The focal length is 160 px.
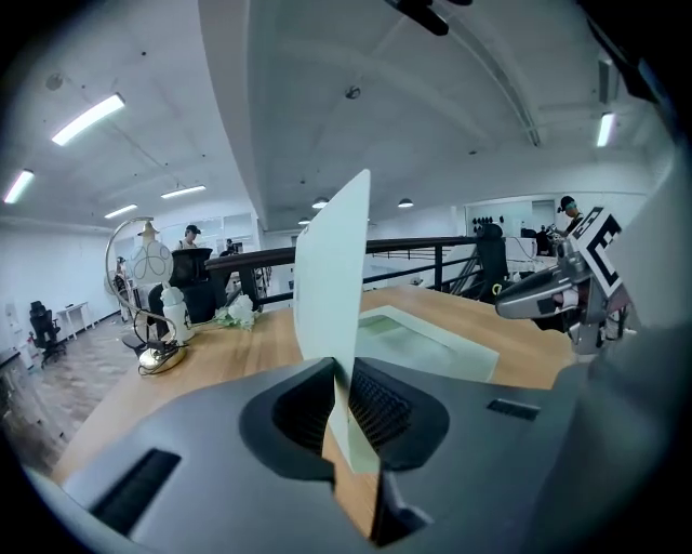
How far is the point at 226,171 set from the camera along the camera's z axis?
10.880ft

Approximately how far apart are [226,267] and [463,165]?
6.313m

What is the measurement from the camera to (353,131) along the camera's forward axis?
9.142 ft

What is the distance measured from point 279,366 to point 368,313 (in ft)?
0.885

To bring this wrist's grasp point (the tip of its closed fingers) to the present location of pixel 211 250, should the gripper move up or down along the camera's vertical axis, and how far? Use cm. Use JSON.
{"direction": "up", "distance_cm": 20.6}

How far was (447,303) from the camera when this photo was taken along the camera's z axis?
1.914 feet

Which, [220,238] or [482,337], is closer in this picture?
[482,337]

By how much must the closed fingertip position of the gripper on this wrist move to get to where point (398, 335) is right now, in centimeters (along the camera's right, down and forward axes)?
(12.3, 8.9, 25.6)

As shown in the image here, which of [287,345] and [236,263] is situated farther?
[236,263]

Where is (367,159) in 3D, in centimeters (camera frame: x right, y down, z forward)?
(64.1, -322.6, 388.0)

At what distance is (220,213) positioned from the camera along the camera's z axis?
158.79 inches

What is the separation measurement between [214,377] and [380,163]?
5.384 meters

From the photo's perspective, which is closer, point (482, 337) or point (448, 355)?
point (448, 355)

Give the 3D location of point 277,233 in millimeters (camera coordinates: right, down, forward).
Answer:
(-2970, -1953, 6847)

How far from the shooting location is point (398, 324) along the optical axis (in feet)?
1.330

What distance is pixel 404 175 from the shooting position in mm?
4786

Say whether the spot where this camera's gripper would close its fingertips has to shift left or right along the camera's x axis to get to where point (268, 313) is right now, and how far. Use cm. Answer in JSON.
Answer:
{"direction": "left", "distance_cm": 33.3}

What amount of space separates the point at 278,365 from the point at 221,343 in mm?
251

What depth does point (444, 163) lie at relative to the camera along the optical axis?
3946mm

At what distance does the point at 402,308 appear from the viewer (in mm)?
594

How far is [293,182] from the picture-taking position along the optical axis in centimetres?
459.7

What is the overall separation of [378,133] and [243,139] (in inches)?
121.68

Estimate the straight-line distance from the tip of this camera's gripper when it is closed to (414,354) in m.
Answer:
0.254

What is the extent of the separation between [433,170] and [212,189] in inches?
265.81

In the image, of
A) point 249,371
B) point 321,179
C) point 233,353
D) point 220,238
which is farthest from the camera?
point 321,179

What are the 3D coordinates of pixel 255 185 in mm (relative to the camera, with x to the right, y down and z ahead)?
(-1463, -1519, 2303)

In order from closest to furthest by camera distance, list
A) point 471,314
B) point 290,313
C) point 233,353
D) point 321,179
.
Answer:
point 233,353
point 471,314
point 290,313
point 321,179
